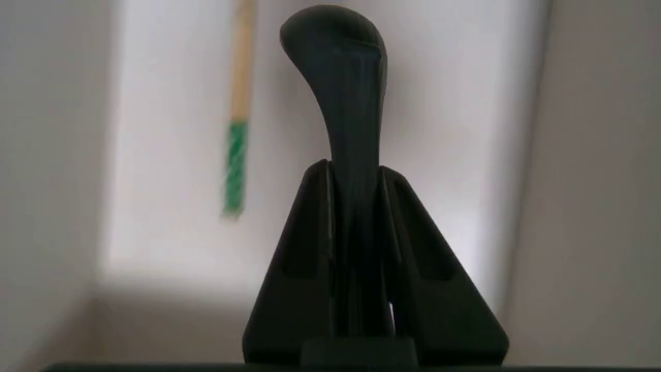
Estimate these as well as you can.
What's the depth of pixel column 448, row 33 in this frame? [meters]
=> 0.249 meters
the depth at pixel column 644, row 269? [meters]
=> 0.135 meters
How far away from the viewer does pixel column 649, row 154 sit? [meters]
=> 0.138 meters
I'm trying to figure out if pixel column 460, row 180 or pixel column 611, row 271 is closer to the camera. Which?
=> pixel column 611, row 271
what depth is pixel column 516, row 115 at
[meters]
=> 0.249 meters
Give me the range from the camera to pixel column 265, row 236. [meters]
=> 0.275 meters
